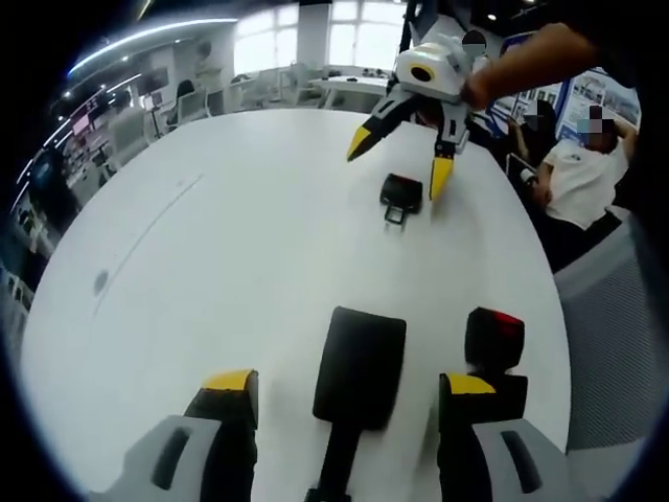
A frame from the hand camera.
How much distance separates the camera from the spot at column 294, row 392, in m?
0.134 m
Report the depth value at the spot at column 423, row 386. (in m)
0.139 m
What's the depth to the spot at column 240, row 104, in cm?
250.2 cm
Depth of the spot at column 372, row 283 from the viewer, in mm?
192 mm
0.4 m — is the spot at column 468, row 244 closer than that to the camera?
yes
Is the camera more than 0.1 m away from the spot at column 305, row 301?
yes
